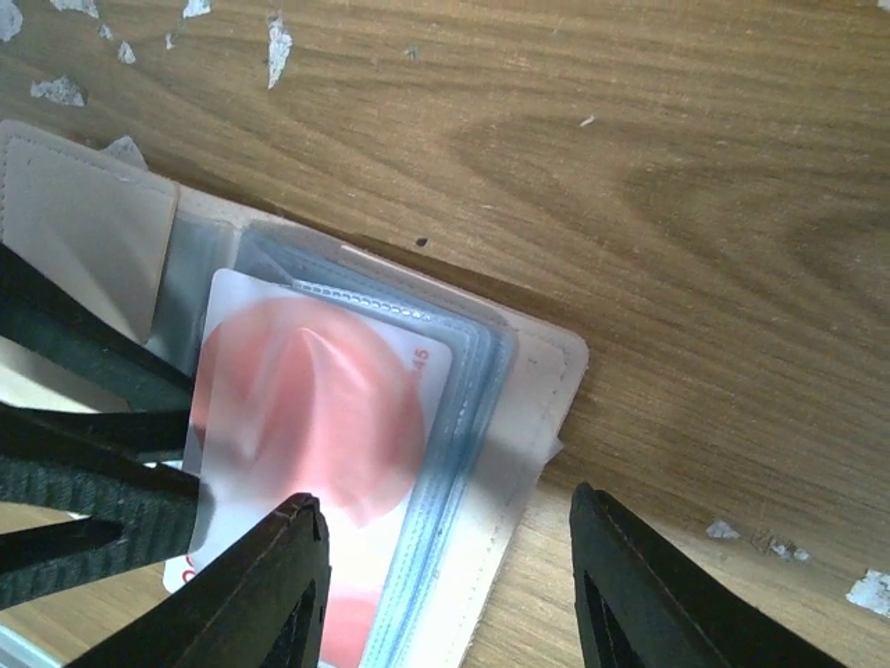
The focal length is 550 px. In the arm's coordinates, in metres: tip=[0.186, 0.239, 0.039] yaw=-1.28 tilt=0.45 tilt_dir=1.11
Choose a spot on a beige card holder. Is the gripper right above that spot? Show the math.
Beige card holder: pixel (91, 219)
Spot straight below the gripper: (485, 473)
Offset right in the image ~ -0.109 m
Offset up in the image ~ 0.057 m
Image right, in the arm's axes = (cos(yaw), sin(yaw)) = (cos(-1.28), sin(-1.28)) = (0.287, -0.958)
Image up, in the arm's axes = (-sin(yaw), cos(yaw)) = (0.958, 0.287)
Move = offset right * image right + offset up * image up = -0.109 * (0.287, -0.958) + 0.057 * (0.958, 0.287) = (0.023, 0.121) m
New position = tip + move = (0.186, 0.239) + (0.023, 0.121) = (0.209, 0.360) m
Distance to move = sqrt(0.023**2 + 0.121**2) = 0.123 m
Lined up (within 0.02 m)? 0.123 >= 0.02, so no
